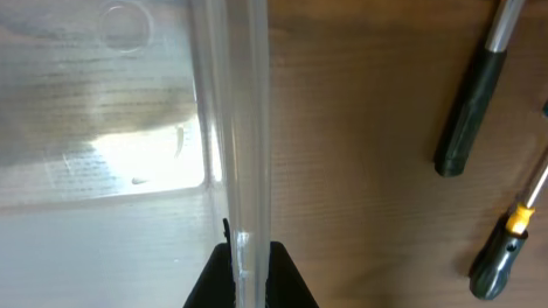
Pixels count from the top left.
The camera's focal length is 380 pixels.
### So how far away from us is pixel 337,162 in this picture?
0.226 metres

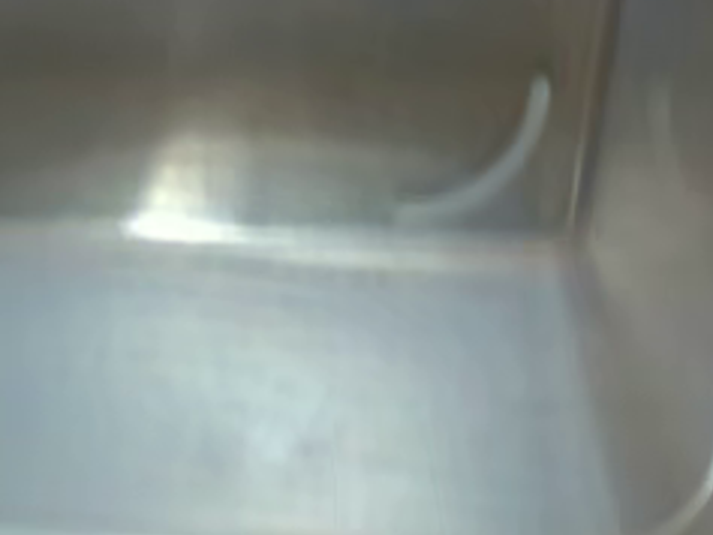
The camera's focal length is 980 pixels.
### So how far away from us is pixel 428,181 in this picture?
0.190 metres

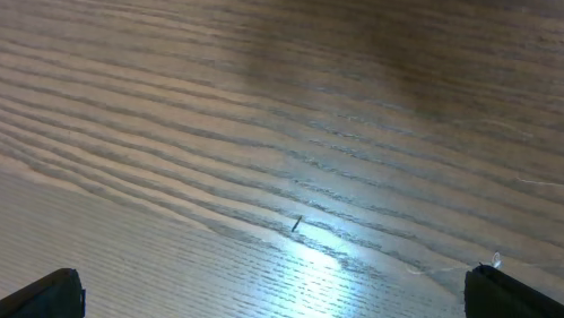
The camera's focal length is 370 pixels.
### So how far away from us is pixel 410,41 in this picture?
0.174 metres

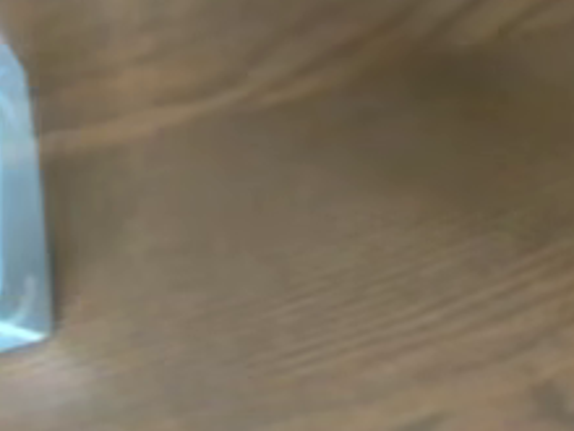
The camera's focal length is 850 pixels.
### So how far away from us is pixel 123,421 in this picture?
0.414 metres

